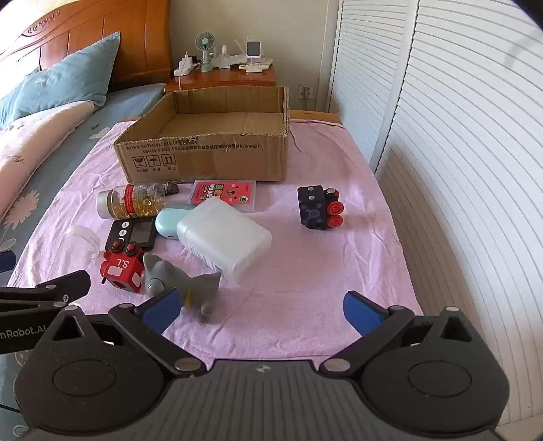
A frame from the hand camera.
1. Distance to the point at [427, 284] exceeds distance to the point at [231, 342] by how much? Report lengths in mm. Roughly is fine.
258 mm
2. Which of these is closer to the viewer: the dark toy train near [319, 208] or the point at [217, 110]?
the dark toy train near [319, 208]
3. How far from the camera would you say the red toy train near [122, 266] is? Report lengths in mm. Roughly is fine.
234 mm
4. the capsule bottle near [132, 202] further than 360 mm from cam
no
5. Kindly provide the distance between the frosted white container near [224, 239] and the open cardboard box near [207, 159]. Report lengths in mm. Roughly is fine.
139 mm
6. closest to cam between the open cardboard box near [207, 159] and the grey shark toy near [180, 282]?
the grey shark toy
